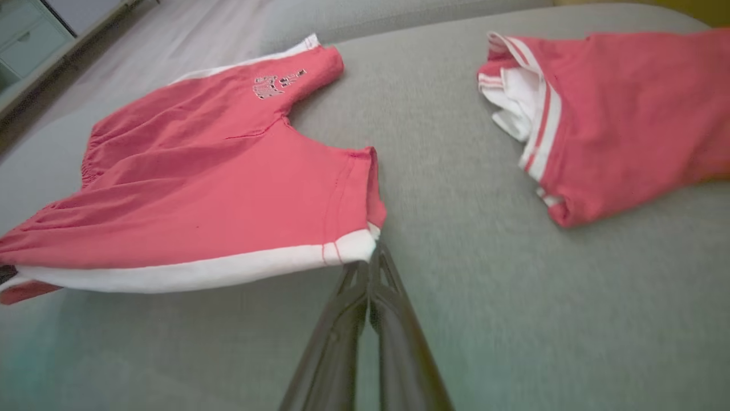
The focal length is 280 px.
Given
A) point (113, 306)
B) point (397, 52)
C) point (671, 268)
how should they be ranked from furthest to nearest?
point (397, 52), point (113, 306), point (671, 268)

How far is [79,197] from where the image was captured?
23.3 centimetres

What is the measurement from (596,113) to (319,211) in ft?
0.639

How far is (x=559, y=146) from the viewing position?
0.179 metres

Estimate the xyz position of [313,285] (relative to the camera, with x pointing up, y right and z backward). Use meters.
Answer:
(-0.039, -0.035, -0.192)

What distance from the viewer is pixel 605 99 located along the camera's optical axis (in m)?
0.185

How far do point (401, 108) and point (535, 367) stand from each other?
223 millimetres

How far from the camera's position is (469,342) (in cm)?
16.1

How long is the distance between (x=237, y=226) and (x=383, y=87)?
0.646 ft

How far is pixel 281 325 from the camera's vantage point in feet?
0.609

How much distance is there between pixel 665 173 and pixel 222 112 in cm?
37.1

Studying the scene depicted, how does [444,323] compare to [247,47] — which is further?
[247,47]

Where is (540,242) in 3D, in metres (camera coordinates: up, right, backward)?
(-0.009, 0.111, -0.177)

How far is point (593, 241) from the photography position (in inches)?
6.76

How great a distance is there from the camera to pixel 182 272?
0.165 metres

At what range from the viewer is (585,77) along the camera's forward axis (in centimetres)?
19.5

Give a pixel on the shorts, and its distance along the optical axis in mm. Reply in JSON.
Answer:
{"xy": [217, 189], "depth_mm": 222}

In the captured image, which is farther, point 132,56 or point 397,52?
point 132,56
